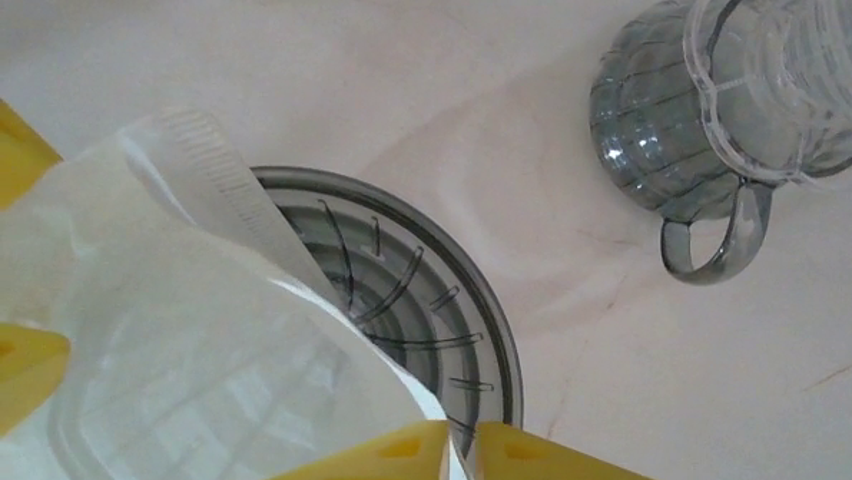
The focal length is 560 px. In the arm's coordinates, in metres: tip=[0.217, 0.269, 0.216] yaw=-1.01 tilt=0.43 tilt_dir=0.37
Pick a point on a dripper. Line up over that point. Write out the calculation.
Dripper: pixel (414, 305)
Where the gripper would land: (445, 369)
Error right in the picture ≈ -0.008 m
Error up in the picture ≈ 0.016 m
Picture right, in the arm's axes = (cos(yaw), sin(yaw)) = (cos(-1.01), sin(-1.01)) = (0.532, -0.847)
Picture up, in the arm's axes = (-sin(yaw), cos(yaw)) = (0.847, 0.532)
Move = error right × picture right + error up × picture up = -0.008 × (0.532, -0.847) + 0.016 × (0.847, 0.532) = (0.009, 0.015) m
New position = tip + move = (0.217, 0.269) + (0.009, 0.015) = (0.226, 0.284) m
Distance to move = √(0.009² + 0.015²) = 0.017 m
Already lined up (within 0.02 m)? 0.017 < 0.02, so yes
